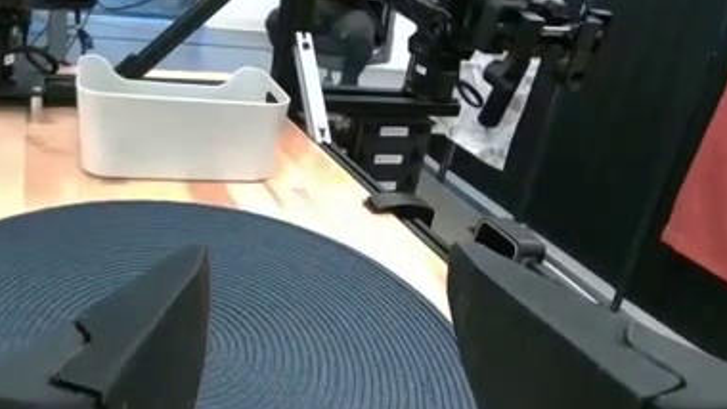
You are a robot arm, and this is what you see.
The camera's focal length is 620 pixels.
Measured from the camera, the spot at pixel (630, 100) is 2.2 m away.
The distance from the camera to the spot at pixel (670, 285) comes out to 2.2 m.
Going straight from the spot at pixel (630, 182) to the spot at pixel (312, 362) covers 2.1 m.
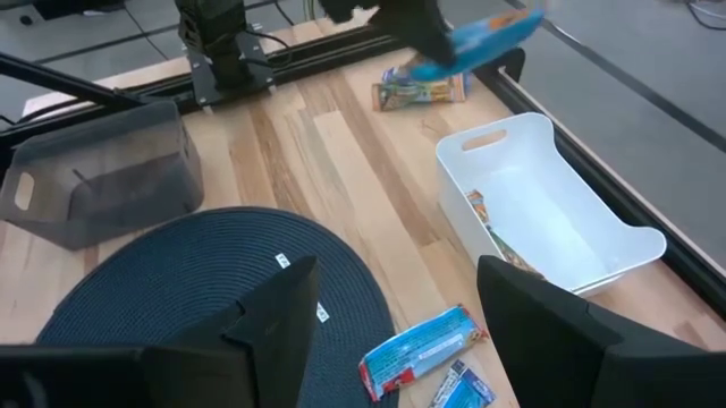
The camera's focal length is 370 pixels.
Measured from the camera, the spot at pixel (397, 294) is 0.4 m away.
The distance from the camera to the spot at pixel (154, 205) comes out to 0.4 m.
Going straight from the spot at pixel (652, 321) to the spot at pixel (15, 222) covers 0.7 m.
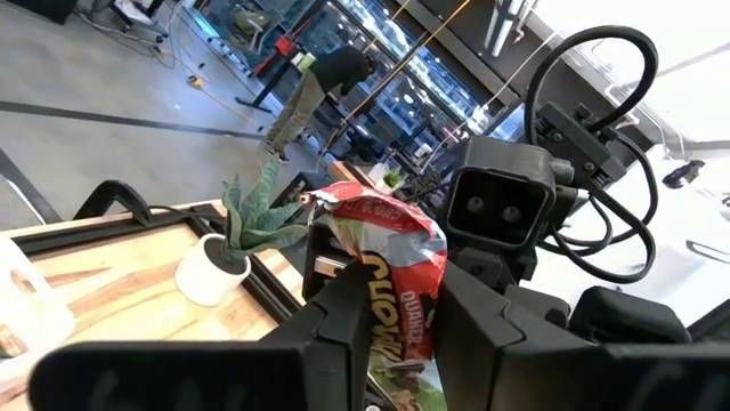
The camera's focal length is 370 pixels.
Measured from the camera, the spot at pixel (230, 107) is 4.3 m away.
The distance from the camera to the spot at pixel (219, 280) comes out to 0.6 m.
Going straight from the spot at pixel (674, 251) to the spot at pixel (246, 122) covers 4.6 m.
